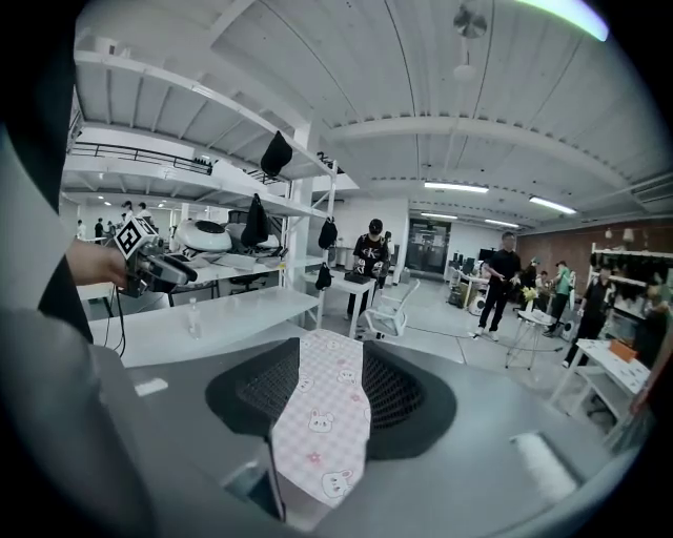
<question>In this picture, how far from the camera is the point at (x=471, y=187)?
A. 4.24 m B. 1.96 m</question>
<answer>B. 1.96 m</answer>
<question>is the point at (x=218, y=193) further away than 0.4 m from cam
A. Yes B. No</question>
<answer>A. Yes</answer>
<question>Checking: how far is the point at (x=285, y=283) from my camera right now?
A. 1.73 m B. 3.00 m</question>
<answer>A. 1.73 m</answer>
<question>When you look at this photo, can you tell me which of the two, the point at (x=272, y=302) or the point at (x=419, y=228), is positioned farther away from the camera that took it?
A. the point at (x=272, y=302) B. the point at (x=419, y=228)</question>
<answer>B. the point at (x=419, y=228)</answer>
<question>what depth is the point at (x=229, y=340) at
A. 0.09 m B. 0.18 m C. 0.73 m D. 0.36 m</question>
<answer>C. 0.73 m</answer>
